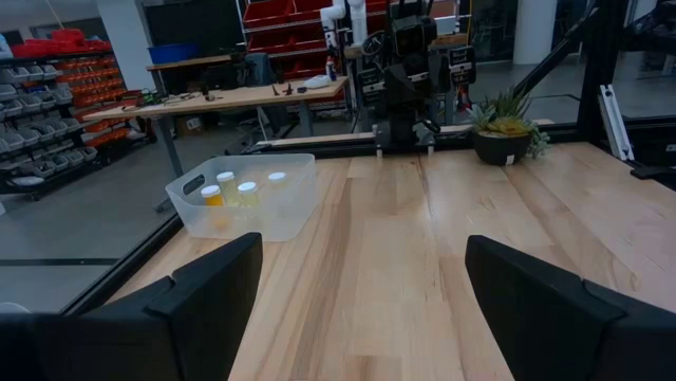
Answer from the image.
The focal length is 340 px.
lateral delta fingertips to the bottle cap located at (276, 178)
(a) 10.8cm left (b) 10.8cm right
Answer:
a
Sideways move to line up with the white cap located at (247, 188), please.
(a) 14.3cm right (b) 14.3cm left
Answer:
b
How far should I advance the hand so its fingertips are level with the white cap located at (247, 188)?
(a) 60.6cm (b) 36.0cm (c) 102.0cm (d) 21.4cm
Answer:
b
